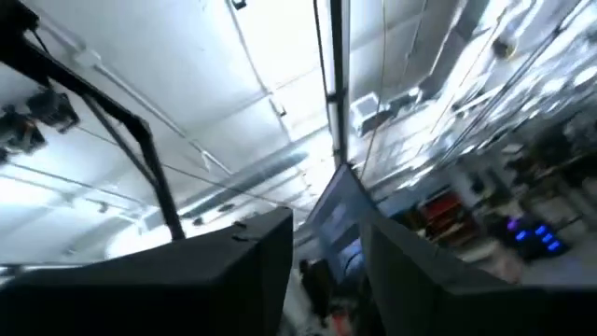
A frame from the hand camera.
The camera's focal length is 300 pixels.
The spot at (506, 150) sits 4.25 m from the camera.
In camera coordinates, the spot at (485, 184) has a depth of 4.25 m.
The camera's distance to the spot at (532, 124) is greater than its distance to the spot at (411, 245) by 4.12 m.
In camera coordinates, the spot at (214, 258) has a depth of 0.06 m.
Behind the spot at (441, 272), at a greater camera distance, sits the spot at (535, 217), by 3.90 m.
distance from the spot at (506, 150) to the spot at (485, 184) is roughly 0.57 m
